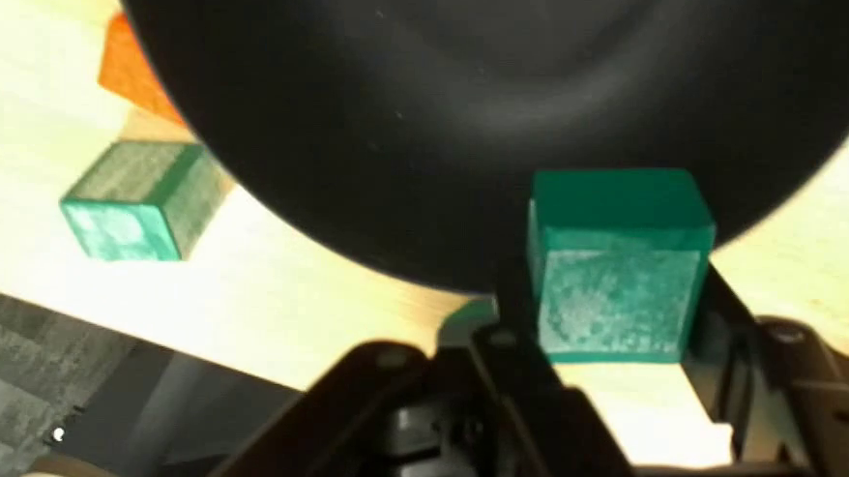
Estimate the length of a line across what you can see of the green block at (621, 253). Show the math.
Real span ≈ 3.9 cm
Edge pixels: (621, 169), (621, 362)
Apparent span = 362 − 169 = 193 px
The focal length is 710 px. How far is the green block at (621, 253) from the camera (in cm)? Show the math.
Depth = focal length × real span ÷ apparent span = 710 × 3.9 ÷ 193 = 14.3 cm
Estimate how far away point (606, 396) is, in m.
0.342
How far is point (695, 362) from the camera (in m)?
0.145
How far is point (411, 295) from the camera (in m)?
0.307
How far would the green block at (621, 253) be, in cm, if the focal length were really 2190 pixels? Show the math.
Depth = focal length × real span ÷ apparent span = 2190 × 3.9 ÷ 193 = 44.3 cm
